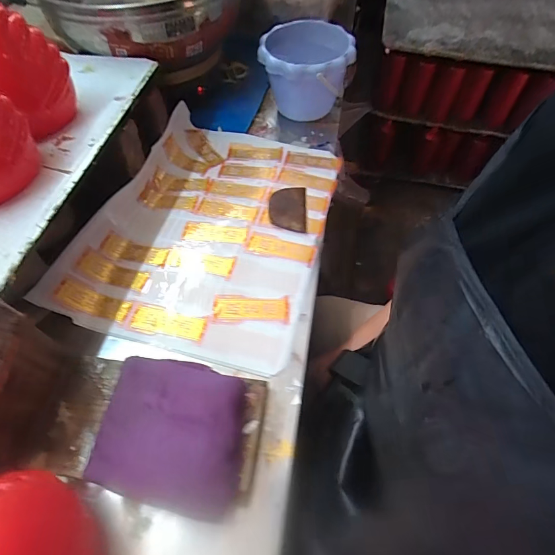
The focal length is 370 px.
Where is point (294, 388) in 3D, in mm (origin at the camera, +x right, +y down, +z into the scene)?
(19, 123, 406)

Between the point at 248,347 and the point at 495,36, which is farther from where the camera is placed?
the point at 495,36

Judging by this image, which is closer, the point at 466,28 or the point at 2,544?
the point at 2,544

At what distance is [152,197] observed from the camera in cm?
56.5

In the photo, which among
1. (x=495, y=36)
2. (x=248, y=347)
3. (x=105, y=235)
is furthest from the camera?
(x=495, y=36)

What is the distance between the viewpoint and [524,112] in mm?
1183

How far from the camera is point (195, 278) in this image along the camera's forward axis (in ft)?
1.574

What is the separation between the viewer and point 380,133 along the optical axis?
4.329 feet

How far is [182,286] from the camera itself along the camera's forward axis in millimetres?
475

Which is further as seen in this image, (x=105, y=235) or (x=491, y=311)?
(x=105, y=235)

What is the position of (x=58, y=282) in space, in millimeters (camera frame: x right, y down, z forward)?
(-268, 6, 451)

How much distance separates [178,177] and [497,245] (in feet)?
1.590

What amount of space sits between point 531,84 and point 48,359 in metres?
1.403

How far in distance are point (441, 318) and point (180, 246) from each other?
35.9 centimetres

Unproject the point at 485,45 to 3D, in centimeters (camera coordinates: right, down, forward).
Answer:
(59.1, -65.9, 104.7)

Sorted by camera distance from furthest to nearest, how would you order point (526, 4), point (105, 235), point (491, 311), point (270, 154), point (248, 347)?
point (526, 4), point (270, 154), point (105, 235), point (248, 347), point (491, 311)

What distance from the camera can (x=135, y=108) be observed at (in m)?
0.500

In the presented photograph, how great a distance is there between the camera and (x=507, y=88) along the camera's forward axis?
1117 millimetres

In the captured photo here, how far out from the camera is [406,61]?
1.145 meters

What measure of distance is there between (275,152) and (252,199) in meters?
0.118

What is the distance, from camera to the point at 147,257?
1.654ft

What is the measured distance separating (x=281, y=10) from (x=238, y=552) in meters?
0.965

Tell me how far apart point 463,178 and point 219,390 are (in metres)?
1.342
